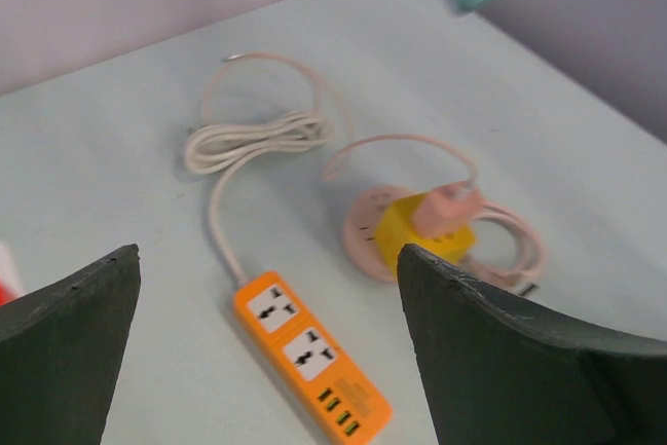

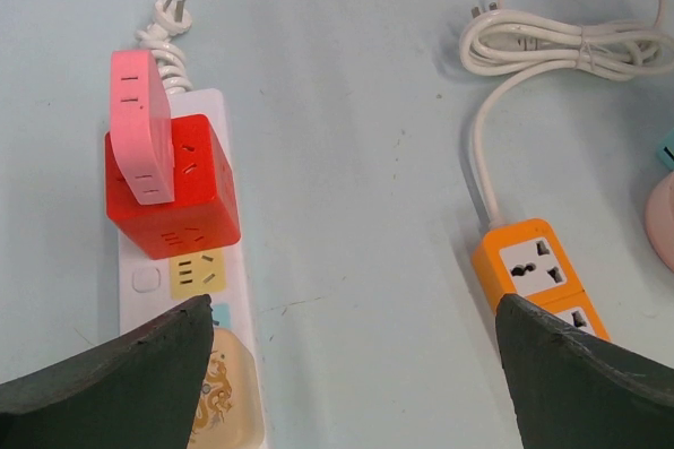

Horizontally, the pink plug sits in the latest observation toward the left.
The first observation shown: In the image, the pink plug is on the right.
